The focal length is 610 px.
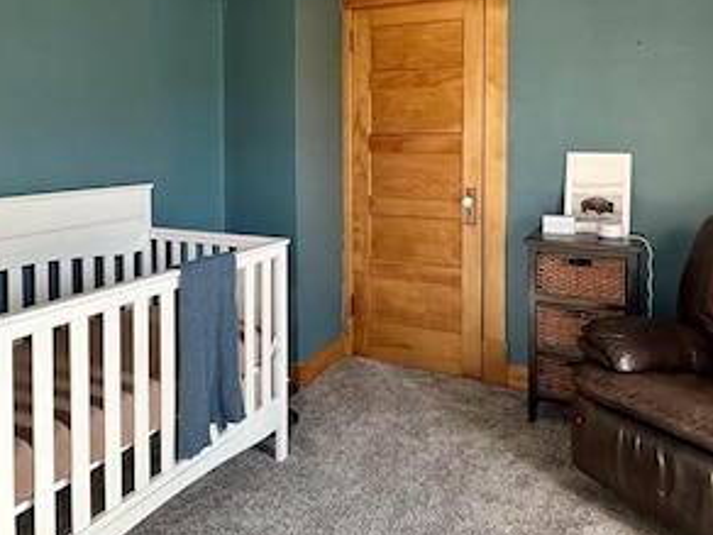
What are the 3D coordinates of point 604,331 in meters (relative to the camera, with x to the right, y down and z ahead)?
(0.90, 0.20, 2.38)

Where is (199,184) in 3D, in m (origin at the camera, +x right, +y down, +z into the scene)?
(-0.83, -0.46, 3.11)

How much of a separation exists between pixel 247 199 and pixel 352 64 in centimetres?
99

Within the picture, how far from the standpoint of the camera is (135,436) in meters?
1.86

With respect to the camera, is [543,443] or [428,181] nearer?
[543,443]

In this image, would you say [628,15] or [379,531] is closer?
[379,531]

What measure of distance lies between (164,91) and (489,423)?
2.16m

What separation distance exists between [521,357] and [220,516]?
5.80 ft

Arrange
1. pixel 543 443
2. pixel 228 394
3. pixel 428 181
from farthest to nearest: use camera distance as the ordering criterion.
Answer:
pixel 428 181 > pixel 543 443 > pixel 228 394

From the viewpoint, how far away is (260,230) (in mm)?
3235

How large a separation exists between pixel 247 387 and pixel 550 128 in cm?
195

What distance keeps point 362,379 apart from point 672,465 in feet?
5.48

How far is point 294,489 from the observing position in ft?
7.91

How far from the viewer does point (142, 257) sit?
107 inches

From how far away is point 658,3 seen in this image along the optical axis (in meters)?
2.76

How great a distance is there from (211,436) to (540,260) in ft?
5.29

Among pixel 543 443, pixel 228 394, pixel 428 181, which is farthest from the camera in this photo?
pixel 428 181

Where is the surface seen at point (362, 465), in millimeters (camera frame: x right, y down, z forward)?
(12, 737, 2594)

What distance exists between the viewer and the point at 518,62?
3.06 m

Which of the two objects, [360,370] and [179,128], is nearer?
[179,128]

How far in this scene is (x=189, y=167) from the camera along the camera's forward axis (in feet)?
9.92

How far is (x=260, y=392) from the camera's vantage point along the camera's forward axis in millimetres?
2427

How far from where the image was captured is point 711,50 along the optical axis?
272 centimetres
